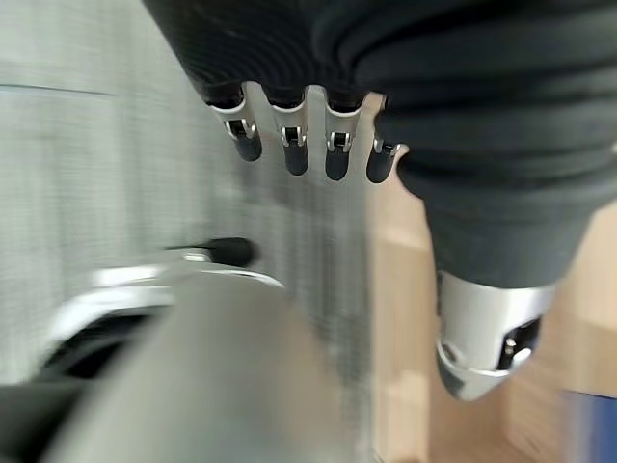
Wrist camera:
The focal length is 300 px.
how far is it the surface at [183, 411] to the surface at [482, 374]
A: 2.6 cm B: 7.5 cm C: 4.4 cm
B

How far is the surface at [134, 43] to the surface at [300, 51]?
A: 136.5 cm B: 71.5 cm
B

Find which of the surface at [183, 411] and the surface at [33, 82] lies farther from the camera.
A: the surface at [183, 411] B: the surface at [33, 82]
B

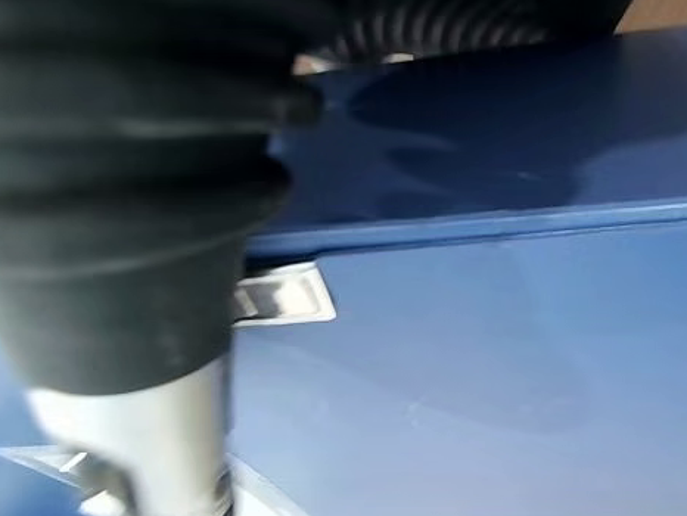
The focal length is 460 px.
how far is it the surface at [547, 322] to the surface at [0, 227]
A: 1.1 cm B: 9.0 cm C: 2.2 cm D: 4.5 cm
B

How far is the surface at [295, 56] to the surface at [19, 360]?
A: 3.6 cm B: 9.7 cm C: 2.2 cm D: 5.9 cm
D

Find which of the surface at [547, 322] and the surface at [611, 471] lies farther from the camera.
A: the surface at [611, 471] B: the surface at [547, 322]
A

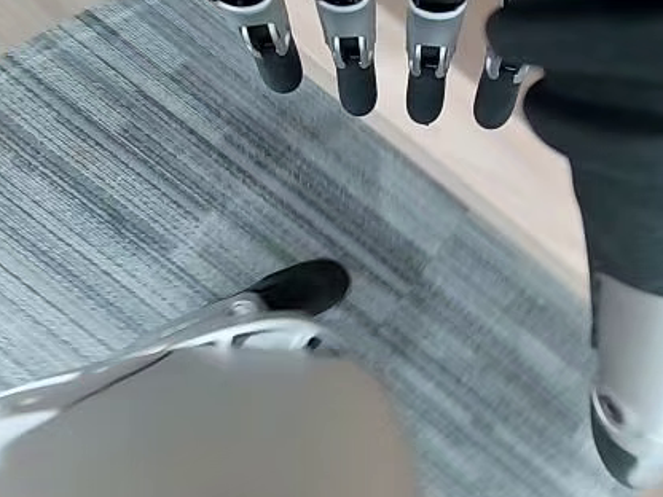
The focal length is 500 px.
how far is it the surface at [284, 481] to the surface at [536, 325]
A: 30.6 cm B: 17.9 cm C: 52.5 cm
C

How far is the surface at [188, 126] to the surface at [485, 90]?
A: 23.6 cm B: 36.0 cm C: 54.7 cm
C

